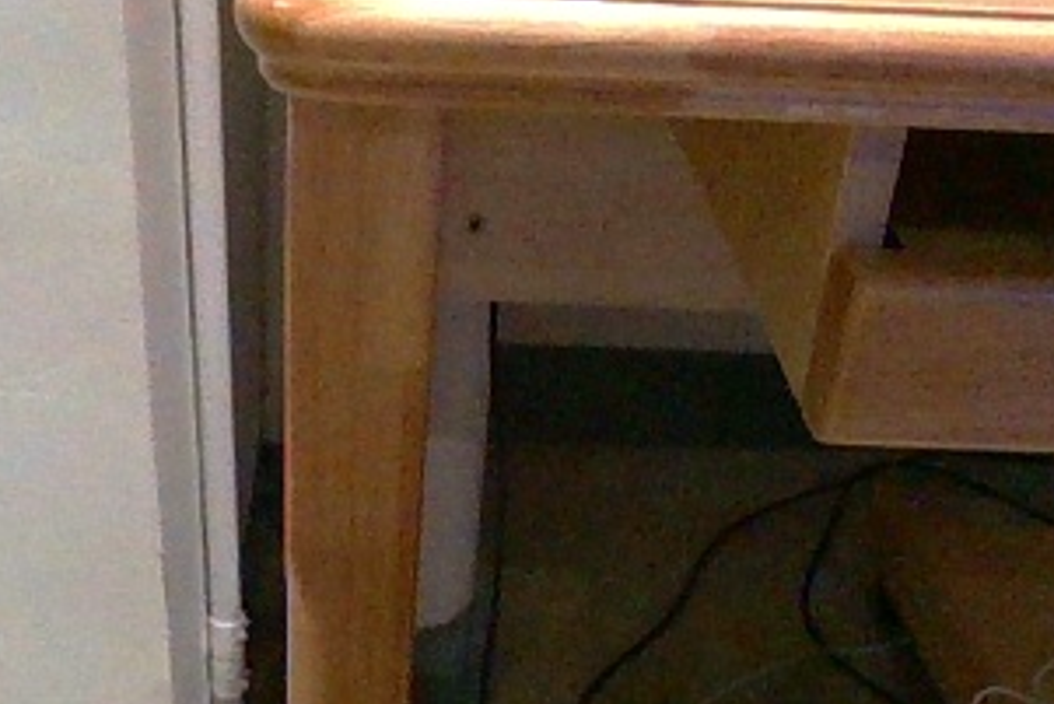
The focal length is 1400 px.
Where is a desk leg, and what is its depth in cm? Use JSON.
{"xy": [362, 162], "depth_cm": 33.4}
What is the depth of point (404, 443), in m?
0.384
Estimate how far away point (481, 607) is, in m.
1.160
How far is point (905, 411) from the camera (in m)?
0.336
